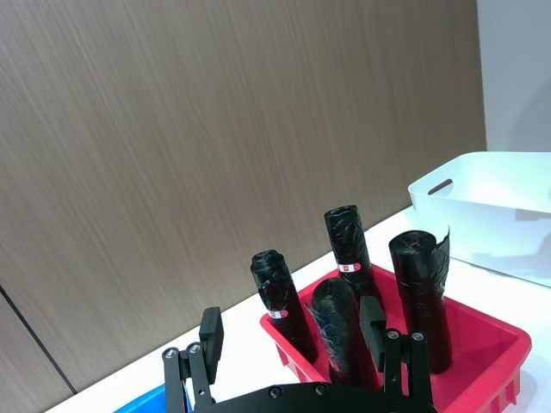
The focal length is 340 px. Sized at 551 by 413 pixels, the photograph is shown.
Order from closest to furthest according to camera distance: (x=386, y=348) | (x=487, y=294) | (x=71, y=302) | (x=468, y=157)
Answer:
(x=386, y=348), (x=487, y=294), (x=71, y=302), (x=468, y=157)

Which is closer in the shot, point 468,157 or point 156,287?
point 156,287

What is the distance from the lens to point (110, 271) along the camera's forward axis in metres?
0.510

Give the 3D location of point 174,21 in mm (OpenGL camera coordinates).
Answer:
(-150, 264, -491)

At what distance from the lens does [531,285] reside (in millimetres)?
448

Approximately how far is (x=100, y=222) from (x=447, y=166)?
59.7 cm

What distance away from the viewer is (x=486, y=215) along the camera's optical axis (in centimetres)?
45.4

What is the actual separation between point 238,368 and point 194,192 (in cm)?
27.1

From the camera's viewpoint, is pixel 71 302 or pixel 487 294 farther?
pixel 71 302

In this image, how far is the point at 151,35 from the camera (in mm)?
481

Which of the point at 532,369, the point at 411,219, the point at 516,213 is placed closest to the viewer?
the point at 532,369

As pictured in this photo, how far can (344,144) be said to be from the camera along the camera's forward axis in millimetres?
659

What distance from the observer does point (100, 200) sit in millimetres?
488

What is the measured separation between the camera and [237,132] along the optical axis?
561mm

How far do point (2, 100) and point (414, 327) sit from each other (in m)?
0.557

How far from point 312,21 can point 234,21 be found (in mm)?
142

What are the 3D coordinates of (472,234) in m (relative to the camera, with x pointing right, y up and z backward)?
(0.283, -0.047, -0.489)

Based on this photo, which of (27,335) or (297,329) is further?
(27,335)

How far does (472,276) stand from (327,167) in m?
0.303

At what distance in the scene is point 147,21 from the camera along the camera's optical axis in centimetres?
47.6

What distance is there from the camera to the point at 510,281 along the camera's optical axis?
465mm

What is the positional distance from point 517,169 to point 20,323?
81.3 centimetres

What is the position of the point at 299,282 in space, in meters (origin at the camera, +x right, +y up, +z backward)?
(0.041, -0.150, -0.631)
